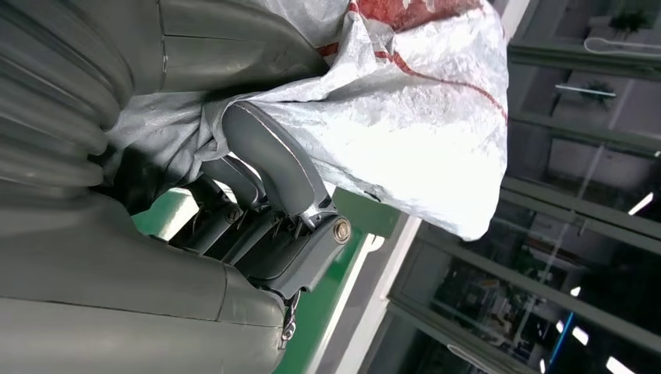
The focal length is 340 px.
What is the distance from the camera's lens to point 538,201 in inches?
104.98
